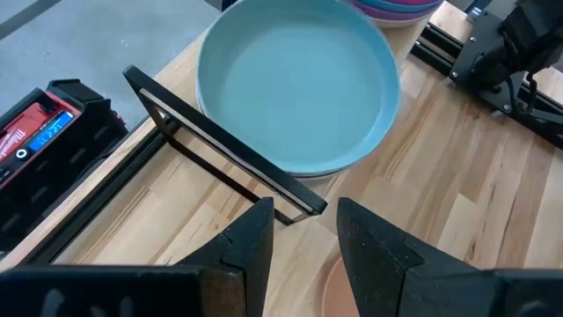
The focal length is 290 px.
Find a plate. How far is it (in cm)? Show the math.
Location: (297, 84)
Edges: (197, 87), (398, 87)
Apparent size = 398 - 197 = 201 px
True size ~ 18.5 cm
Depth = focal length * true size / apparent size = 290 * 18.5 / 201 = 26.7 cm
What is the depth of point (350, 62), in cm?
28.5
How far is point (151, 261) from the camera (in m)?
0.351
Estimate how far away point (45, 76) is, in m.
1.295
